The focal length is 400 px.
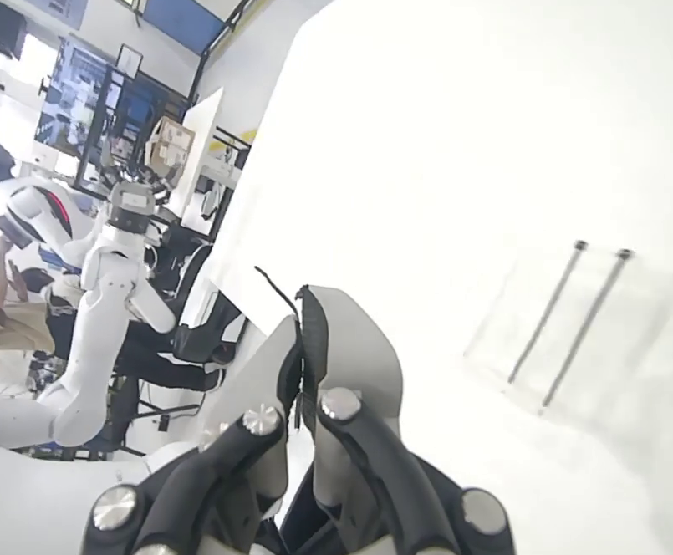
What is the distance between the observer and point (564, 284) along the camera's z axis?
0.842 feet

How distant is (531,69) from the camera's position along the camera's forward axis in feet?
1.126

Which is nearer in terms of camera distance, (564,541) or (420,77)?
(564,541)

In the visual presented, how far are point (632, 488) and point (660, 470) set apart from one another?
1.6 centimetres

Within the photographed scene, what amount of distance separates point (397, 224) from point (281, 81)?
1.946 ft

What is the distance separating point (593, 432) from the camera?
8.36 inches

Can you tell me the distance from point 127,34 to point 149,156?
3.792 meters

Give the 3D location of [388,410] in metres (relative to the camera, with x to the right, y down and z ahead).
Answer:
(0.014, 0.034, 0.093)

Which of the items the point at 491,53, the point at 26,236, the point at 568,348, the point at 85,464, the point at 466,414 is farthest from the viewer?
the point at 26,236

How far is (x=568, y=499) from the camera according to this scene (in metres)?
0.209

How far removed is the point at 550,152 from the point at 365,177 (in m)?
0.219

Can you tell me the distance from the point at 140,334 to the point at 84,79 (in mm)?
3709

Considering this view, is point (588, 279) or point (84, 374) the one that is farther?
point (84, 374)

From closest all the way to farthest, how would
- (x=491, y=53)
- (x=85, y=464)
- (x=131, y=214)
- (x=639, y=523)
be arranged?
(x=639, y=523) < (x=491, y=53) < (x=85, y=464) < (x=131, y=214)

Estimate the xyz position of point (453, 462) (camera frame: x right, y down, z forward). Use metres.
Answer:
(0.086, 0.136, 0.267)

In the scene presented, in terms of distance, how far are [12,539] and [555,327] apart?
0.520 metres

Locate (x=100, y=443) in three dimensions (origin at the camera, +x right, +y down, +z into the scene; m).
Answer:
(-1.696, 1.199, 2.461)

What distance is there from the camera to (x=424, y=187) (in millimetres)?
395

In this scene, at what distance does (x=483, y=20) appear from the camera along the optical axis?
408mm

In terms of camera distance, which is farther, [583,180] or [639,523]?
[583,180]

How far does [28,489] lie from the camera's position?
14.61 inches

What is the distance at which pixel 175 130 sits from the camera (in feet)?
6.166

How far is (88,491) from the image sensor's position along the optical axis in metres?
0.402
